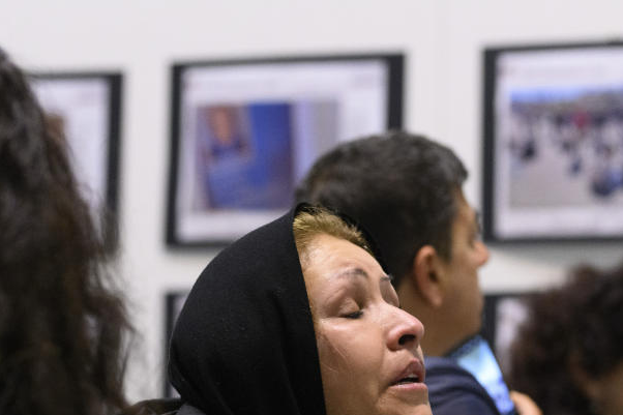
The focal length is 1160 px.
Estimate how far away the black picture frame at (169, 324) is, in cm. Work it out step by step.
Edge pixels: (178, 290), (166, 397)
Real size ~ 33.2 cm
Size in pixels = sqrt((178 - 166)**2 + (397 - 290)**2) = 108 px
Depth = focal length * real size / size in pixels = 1160 * 33.2 / 108 = 356.6 cm
